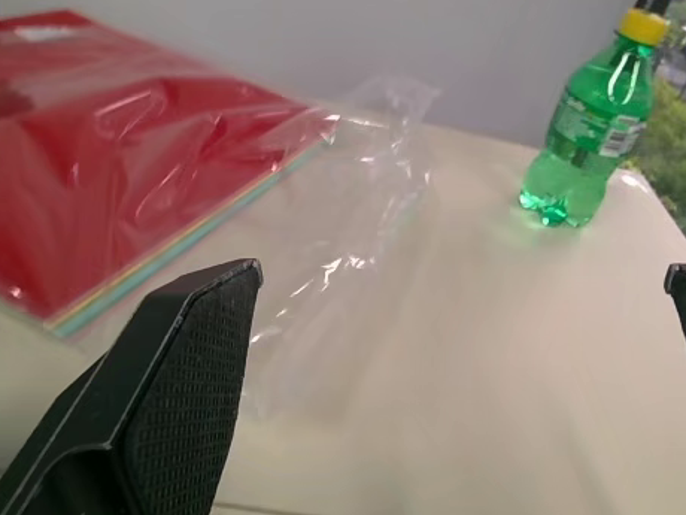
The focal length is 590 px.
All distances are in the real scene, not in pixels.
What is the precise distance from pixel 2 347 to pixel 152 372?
238mm

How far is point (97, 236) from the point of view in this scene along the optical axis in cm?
32.2

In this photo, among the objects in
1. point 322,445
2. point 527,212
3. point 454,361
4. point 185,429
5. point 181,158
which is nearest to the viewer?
point 185,429

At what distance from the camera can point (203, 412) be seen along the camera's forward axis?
7.8 centimetres

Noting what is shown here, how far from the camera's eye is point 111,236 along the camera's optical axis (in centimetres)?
32.5

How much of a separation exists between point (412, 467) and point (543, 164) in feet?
0.92

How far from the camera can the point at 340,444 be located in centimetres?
26.2

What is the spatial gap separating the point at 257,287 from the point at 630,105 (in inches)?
15.09

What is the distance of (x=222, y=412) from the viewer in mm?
85

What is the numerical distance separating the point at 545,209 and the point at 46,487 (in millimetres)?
449

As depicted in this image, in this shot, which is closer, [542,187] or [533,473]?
[533,473]

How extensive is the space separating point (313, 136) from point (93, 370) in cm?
41.9

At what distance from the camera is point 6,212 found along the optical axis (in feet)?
1.03

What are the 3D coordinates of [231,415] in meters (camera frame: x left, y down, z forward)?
(0.017, 0.024, 0.090)

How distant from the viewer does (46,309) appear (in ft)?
0.92

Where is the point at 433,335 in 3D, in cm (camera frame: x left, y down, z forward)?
(-5.1, 4.4, 33.1)

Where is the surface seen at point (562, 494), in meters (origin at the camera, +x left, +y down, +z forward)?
(-0.099, 0.107, 0.262)

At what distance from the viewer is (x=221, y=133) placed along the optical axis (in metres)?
0.44

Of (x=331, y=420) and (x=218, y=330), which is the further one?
(x=331, y=420)

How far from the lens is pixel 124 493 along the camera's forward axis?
6.1cm

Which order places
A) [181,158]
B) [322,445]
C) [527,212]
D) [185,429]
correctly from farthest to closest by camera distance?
[527,212], [181,158], [322,445], [185,429]

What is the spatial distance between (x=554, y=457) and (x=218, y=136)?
1.016 ft
